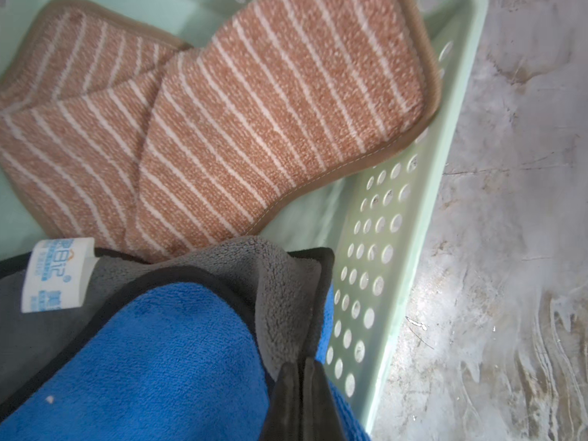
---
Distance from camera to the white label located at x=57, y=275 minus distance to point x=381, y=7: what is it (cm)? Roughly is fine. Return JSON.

{"value_cm": 4}

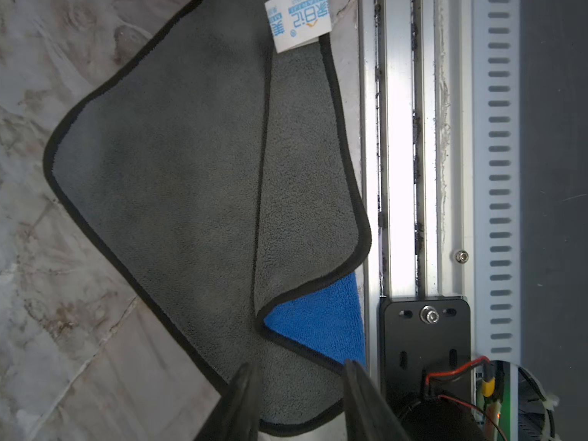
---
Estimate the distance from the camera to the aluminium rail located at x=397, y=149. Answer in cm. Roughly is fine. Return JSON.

{"value_cm": 21}

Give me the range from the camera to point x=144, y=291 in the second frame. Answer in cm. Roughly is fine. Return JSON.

{"value_cm": 21}

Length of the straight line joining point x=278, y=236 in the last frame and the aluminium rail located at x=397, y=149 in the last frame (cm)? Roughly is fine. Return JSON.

{"value_cm": 12}

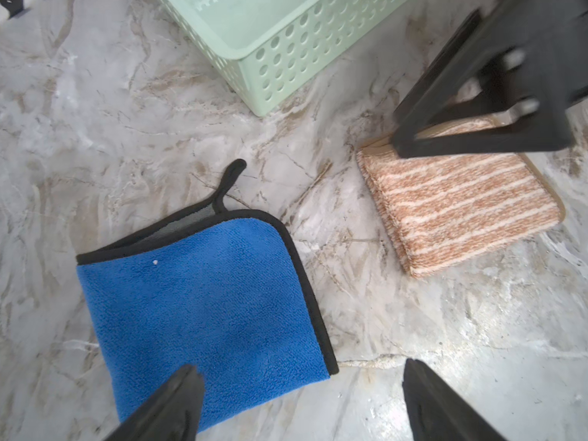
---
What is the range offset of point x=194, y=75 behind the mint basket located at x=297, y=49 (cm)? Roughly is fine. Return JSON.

{"value_cm": 7}

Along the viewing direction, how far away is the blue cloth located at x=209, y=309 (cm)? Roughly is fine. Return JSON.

{"value_cm": 20}

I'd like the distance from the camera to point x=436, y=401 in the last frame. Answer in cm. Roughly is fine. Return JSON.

{"value_cm": 7}

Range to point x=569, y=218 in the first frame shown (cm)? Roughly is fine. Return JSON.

{"value_cm": 21}

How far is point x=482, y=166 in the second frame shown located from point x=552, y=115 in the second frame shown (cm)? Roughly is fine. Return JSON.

{"value_cm": 7}

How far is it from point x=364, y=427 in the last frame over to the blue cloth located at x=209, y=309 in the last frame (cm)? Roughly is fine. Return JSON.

{"value_cm": 15}

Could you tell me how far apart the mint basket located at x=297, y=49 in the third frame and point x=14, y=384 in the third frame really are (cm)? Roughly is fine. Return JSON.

{"value_cm": 35}

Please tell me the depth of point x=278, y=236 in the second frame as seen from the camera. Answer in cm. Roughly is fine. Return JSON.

{"value_cm": 21}

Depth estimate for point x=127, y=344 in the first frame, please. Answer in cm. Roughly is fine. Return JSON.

{"value_cm": 14}

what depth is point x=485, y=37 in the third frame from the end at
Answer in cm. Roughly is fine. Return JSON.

{"value_cm": 21}

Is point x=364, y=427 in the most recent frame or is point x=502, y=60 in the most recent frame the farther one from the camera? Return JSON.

{"value": "point x=364, y=427 in the most recent frame"}

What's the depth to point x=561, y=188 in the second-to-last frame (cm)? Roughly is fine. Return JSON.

{"value_cm": 20}

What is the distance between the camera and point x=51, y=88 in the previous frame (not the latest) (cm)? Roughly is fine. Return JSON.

{"value_cm": 21}

